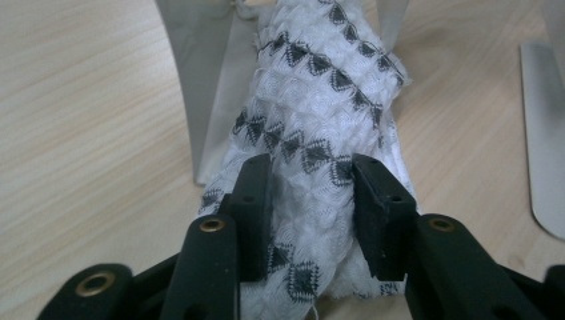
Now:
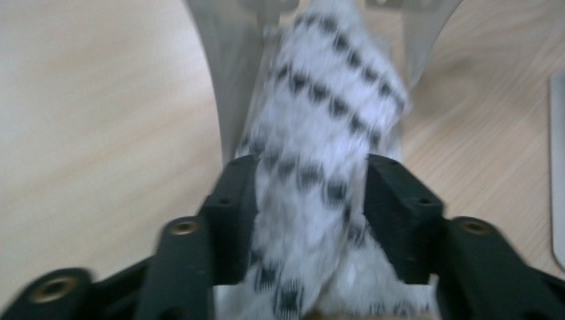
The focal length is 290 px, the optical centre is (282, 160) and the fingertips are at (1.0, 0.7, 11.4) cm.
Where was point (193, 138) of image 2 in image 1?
[156, 117]
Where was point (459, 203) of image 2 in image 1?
[439, 170]
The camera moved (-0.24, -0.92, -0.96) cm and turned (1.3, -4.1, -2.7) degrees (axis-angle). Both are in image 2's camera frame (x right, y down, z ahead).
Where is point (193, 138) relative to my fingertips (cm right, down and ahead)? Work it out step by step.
Same point in image 1: (156, 117)
Lens distortion: small
With the camera's turn undone = (156, 117) rotated by (-1.3, 4.1, 2.7) degrees = (182, 120)
Disparity in y = 120 - 138 = -18 px
Pixels from centre = 120 - 160 = -40 px
Depth = (focal length * move down - pixels from centre * move ahead) / disparity = (290 * (-0.92) - (-40) * (-0.96)) / (-18) = (-266.8 - 38.4) / (-18) = -305.2 / (-18) = 17.0 cm
Right of the camera = (x - centre x) * depth / focal length = (193 - 282) * 17.0 / 290 = -5.2 cm
Down from the camera = (y - centre y) * depth / focal length = (138 - 160) * 17.0 / 290 = -1.3 cm
Offset = (right, down, depth) - fingertips = (-5.2, -1.3, 17.0) - (1.0, 0.7, 11.4) = (-6.2, -2.0, 5.6) cm
Between the fingers? no
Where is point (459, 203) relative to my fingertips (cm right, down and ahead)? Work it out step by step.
Same point in image 1: (439, 170)
Lens distortion: small
With the camera's turn undone = (439, 170) rotated by (-1.3, 4.1, 2.7) degrees = (466, 185)
Disparity in y = 185 - 203 = -18 px
Pixels from centre = 185 - 160 = 25 px
Depth = (focal length * move down - pixels from centre * move ahead) / disparity = (290 * (-0.92) - 25 * (-0.96)) / (-18) = (-266.8 - (-24)) / (-18) = -242.8 / (-18) = 13.5 cm
Right of the camera = (x - centre x) * depth / focal length = (459 - 282) * 13.5 / 290 = 8.2 cm
Down from the camera = (y - centre y) * depth / focal length = (203 - 160) * 13.5 / 290 = 2.0 cm
Offset = (right, down, depth) - fingertips = (8.2, 2.0, 13.5) - (1.0, 0.7, 11.4) = (7.2, 1.3, 2.1) cm
Between the fingers? no
